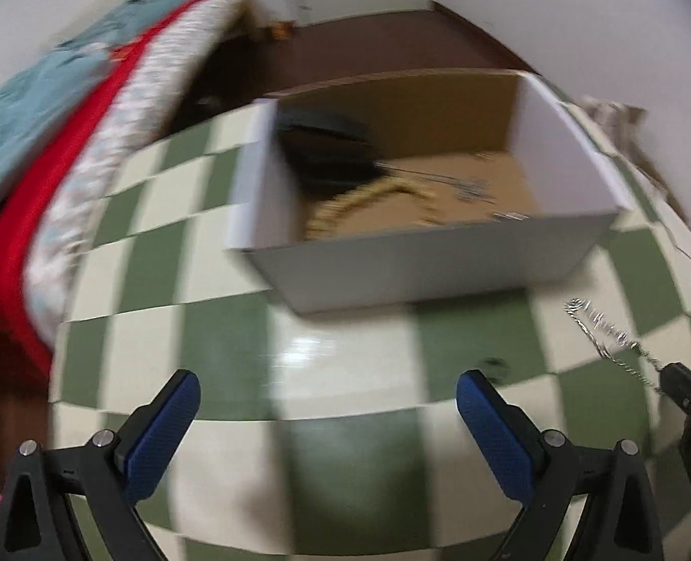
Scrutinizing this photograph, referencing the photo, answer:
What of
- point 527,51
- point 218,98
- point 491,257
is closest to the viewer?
point 491,257

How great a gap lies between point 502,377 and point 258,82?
1562 mm

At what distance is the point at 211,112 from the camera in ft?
3.868

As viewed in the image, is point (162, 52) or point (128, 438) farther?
point (162, 52)

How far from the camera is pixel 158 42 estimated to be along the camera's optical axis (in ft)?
1.936

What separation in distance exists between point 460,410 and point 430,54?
1.576 m

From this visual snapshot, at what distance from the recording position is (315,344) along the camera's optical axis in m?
0.173

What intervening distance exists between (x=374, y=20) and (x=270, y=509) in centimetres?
227.7

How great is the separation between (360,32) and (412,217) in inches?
72.77

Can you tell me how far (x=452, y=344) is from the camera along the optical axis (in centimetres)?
16.1

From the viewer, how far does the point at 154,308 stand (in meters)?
0.203

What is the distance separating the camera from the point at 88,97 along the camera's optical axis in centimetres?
43.5

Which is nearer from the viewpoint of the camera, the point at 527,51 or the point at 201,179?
the point at 201,179

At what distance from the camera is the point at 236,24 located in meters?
1.471

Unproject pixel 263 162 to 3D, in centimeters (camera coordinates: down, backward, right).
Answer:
(-6.0, -14.6, -4.1)

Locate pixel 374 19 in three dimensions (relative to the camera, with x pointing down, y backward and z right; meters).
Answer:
(-1.696, -1.500, 0.220)

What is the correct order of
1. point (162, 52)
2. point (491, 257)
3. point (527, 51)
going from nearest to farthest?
point (491, 257) → point (162, 52) → point (527, 51)

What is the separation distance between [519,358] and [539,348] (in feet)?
0.046

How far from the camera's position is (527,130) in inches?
7.10

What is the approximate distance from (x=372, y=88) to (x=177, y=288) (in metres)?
0.196

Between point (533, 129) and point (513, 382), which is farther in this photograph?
point (533, 129)

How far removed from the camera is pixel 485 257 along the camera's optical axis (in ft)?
0.447

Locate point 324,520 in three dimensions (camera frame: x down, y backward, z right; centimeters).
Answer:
(12.5, -12.7, -0.9)
